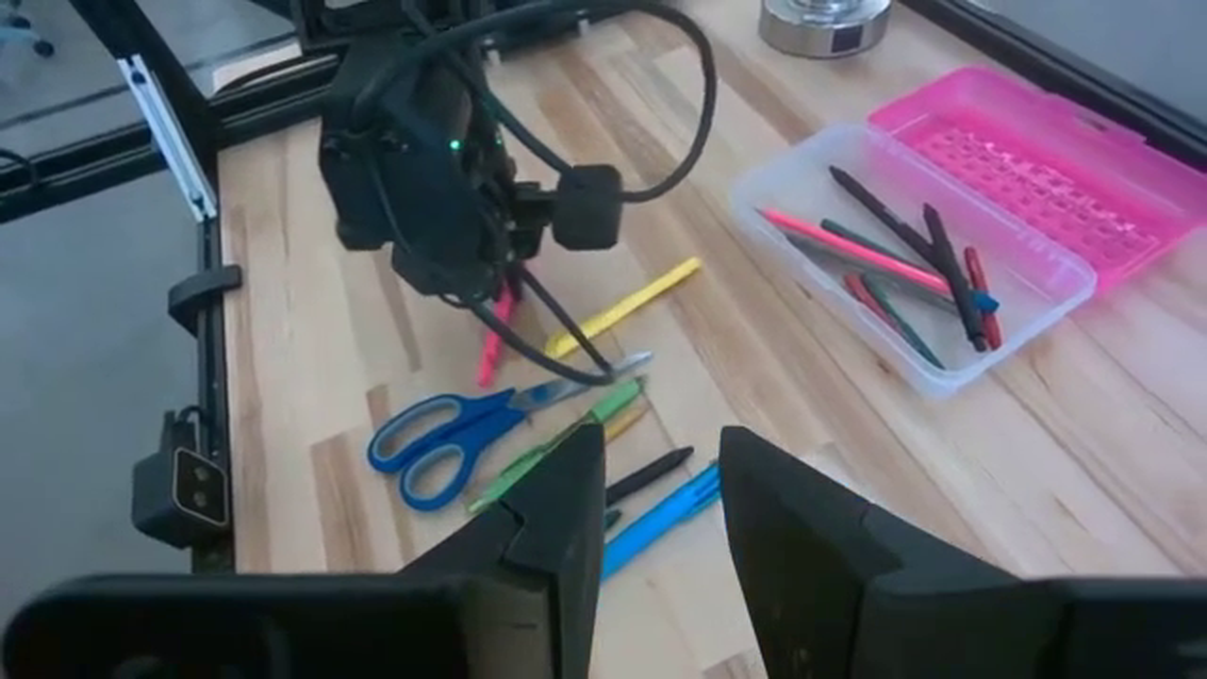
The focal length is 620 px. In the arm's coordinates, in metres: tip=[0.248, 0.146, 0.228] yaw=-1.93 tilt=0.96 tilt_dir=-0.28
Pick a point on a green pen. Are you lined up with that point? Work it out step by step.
Green pen: pixel (606, 408)
Going straight down, the gripper lands at: (678, 651)
Error right in the image ≈ -0.039 m
Error up in the image ≈ 0.143 m
Image right, in the arm's axes = (cos(yaw), sin(yaw)) = (cos(-1.93), sin(-1.93)) = (-0.352, -0.936)
Image up, in the arm's axes = (-sin(yaw), cos(yaw)) = (0.936, -0.352)
Move = error right · image right + error up · image up = -0.039 · (-0.352, -0.936) + 0.143 · (0.936, -0.352) = (0.148, -0.014) m
New position = tip + move = (0.248, 0.146) + (0.148, -0.014) = (0.396, 0.132) m
Distance to move = √(0.148² + (-0.014)²) = 0.149 m
Lined up (within 0.02 m)? 0.149 ≥ 0.02, so no
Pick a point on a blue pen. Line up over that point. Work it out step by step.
Blue pen: pixel (698, 493)
Going straight down, the gripper lands at: (678, 651)
Error right in the image ≈ 0.016 m
Error up in the image ≈ 0.082 m
Image right, in the arm's axes = (cos(yaw), sin(yaw)) = (cos(-1.93), sin(-1.93)) = (-0.352, -0.936)
Image up, in the arm's axes = (-sin(yaw), cos(yaw)) = (0.936, -0.352)
Move = error right · image right + error up · image up = 0.016 · (-0.352, -0.936) + 0.082 · (0.936, -0.352) = (0.071, -0.044) m
New position = tip + move = (0.248, 0.146) + (0.071, -0.044) = (0.319, 0.102) m
Distance to move = √(0.071² + (-0.044)²) = 0.084 m
Lined up before moving (within 0.02 m)? 0.084 ≥ 0.02, so no
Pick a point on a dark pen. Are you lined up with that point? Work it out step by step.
Dark pen: pixel (661, 468)
Going straight down, the gripper lands at: (678, 651)
Error right in the image ≈ -0.006 m
Error up in the image ≈ 0.100 m
Image right, in the arm's axes = (cos(yaw), sin(yaw)) = (cos(-1.93), sin(-1.93)) = (-0.352, -0.936)
Image up, in the arm's axes = (-sin(yaw), cos(yaw)) = (0.936, -0.352)
Move = error right · image right + error up · image up = -0.006 · (-0.352, -0.936) + 0.100 · (0.936, -0.352) = (0.096, -0.030) m
New position = tip + move = (0.248, 0.146) + (0.096, -0.030) = (0.344, 0.116) m
Distance to move = √(0.096² + (-0.030)²) = 0.101 m
Lined up (within 0.02 m)? 0.101 ≥ 0.02, so no
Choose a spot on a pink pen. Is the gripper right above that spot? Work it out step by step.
Pink pen: pixel (493, 359)
Going straight down, the gripper lands at: (678, 651)
Error right in the image ≈ -0.120 m
Error up in the image ≈ 0.189 m
Image right, in the arm's axes = (cos(yaw), sin(yaw)) = (cos(-1.93), sin(-1.93)) = (-0.352, -0.936)
Image up, in the arm's axes = (-sin(yaw), cos(yaw)) = (0.936, -0.352)
Move = error right · image right + error up · image up = -0.120 · (-0.352, -0.936) + 0.189 · (0.936, -0.352) = (0.219, 0.046) m
New position = tip + move = (0.248, 0.146) + (0.219, 0.046) = (0.467, 0.192) m
Distance to move = √(0.219² + 0.046²) = 0.224 m
Lined up (within 0.02 m)? 0.224 ≥ 0.02, so no
